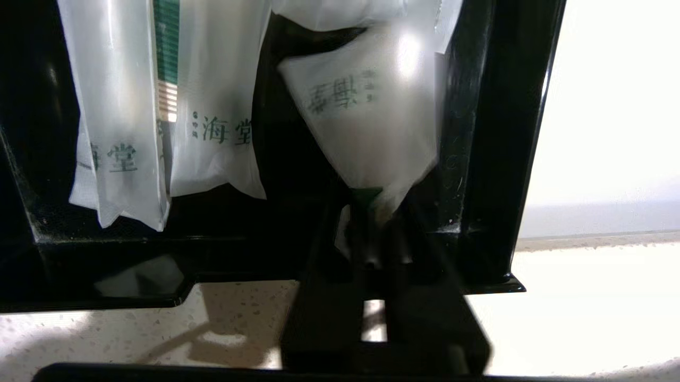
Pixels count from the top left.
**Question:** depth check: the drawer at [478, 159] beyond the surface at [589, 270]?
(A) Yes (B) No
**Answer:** B

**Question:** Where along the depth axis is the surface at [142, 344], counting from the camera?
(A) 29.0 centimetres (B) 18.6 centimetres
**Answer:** B

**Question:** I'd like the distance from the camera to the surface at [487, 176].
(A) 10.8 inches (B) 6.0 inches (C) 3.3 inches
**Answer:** B

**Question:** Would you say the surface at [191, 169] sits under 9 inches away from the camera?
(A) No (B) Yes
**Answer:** B

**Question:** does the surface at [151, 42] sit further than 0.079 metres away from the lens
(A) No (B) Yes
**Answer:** B

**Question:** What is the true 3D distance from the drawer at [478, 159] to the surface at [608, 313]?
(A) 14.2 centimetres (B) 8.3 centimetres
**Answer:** A

